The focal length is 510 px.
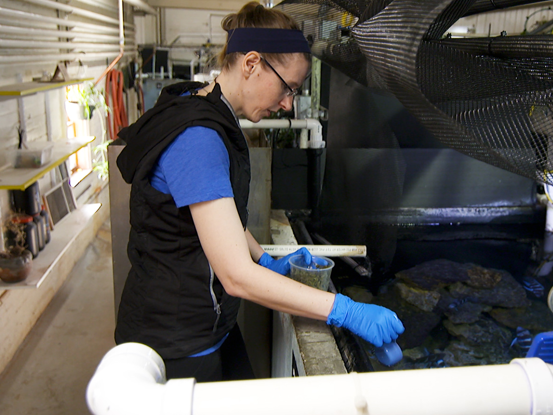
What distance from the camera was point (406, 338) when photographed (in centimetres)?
259

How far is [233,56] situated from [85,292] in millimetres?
3589

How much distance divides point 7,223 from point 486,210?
3.53m

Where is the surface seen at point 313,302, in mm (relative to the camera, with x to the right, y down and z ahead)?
(93, 231, 1251)

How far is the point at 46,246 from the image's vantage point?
3.90 metres

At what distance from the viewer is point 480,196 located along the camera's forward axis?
403 centimetres

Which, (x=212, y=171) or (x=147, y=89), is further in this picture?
(x=147, y=89)

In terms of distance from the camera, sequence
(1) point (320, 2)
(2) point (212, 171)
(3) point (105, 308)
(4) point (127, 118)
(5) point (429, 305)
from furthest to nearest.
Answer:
(4) point (127, 118) > (3) point (105, 308) > (5) point (429, 305) > (1) point (320, 2) > (2) point (212, 171)

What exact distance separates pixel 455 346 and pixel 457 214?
5.89 ft

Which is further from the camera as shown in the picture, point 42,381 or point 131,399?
point 42,381

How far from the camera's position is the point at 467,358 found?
2.43m

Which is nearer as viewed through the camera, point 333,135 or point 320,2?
point 320,2

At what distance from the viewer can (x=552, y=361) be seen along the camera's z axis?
805 millimetres

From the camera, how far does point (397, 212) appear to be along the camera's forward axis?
13.1 feet

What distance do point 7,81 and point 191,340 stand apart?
299 centimetres

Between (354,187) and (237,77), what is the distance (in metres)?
2.40

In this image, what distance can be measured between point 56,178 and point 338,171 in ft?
8.11

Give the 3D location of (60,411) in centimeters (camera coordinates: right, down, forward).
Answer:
(-115, 110, 297)

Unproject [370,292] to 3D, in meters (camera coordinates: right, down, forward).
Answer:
(0.57, 0.51, 3.04)

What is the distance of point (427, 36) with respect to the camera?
1.11 metres

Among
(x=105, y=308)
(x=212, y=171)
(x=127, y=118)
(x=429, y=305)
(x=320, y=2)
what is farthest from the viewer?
(x=127, y=118)

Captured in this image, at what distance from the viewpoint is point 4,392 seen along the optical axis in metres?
3.21

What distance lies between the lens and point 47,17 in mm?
4309
